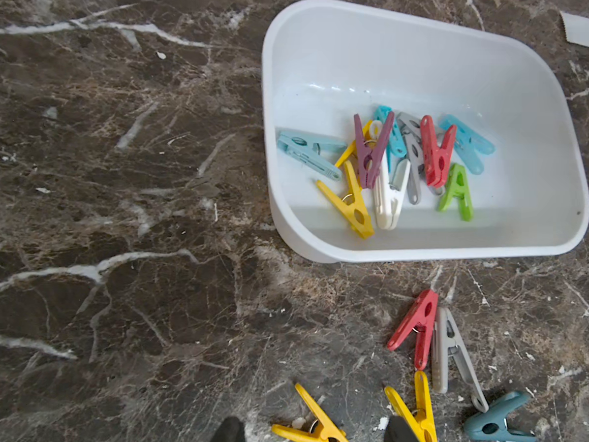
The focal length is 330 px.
From the wrist camera's view, which side of the red peg @ (x=420, y=318) faces toward the gripper: left or right?
left
Someone told to hand over the left one of the yellow peg @ (x=325, y=439) and the red peg @ (x=420, y=318), as seen in this photo, gives the yellow peg @ (x=325, y=439). Was that wrong?
no
Working up from the photo's lower edge, would the purple clothespin @ (x=367, y=154) be met later than the yellow peg @ (x=325, y=439)?
yes
Hand placement for shoving the purple clothespin @ (x=367, y=154) away from the gripper: left or right side of it, from the camera's view?
left
Would a sideways shift to the camera's right take the gripper toward or away from the purple clothespin @ (x=367, y=154)?
toward
